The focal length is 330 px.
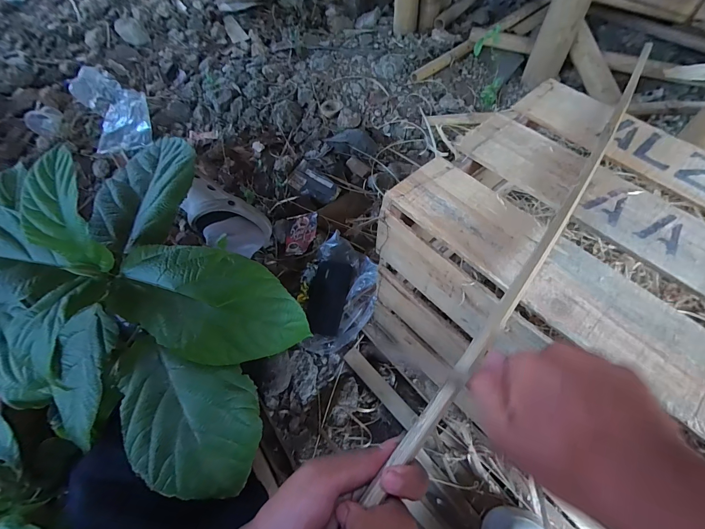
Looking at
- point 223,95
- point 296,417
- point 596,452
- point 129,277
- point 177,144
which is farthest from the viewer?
point 223,95

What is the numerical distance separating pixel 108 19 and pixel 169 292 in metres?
1.329

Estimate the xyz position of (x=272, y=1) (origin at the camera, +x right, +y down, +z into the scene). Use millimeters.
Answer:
(-286, -941, 1194)

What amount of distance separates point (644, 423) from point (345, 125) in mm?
934

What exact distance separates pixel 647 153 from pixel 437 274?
0.986 feet

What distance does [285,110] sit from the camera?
38.52 inches

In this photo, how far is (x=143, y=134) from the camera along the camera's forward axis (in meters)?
0.899

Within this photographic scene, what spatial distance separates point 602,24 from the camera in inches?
46.36

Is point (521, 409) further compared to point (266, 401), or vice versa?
point (266, 401)

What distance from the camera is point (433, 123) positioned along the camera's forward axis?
961 millimetres

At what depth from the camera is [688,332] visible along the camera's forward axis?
0.289 m

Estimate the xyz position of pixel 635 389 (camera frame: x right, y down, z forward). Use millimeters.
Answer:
(162, 72, 191)

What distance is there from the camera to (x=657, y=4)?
3.062 ft

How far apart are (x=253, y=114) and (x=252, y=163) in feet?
0.558

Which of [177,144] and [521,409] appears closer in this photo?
[521,409]

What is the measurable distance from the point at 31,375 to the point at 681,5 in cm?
156.7

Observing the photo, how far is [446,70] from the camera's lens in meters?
1.069

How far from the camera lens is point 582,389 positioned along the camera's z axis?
0.624ft

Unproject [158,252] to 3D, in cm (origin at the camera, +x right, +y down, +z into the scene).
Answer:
(-20.0, -1.2, 34.5)

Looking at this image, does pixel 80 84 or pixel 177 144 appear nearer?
pixel 177 144

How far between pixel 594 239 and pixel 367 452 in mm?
305

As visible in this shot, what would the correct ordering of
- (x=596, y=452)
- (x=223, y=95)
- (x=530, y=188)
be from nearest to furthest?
1. (x=596, y=452)
2. (x=530, y=188)
3. (x=223, y=95)

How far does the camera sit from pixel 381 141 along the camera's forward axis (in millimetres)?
976
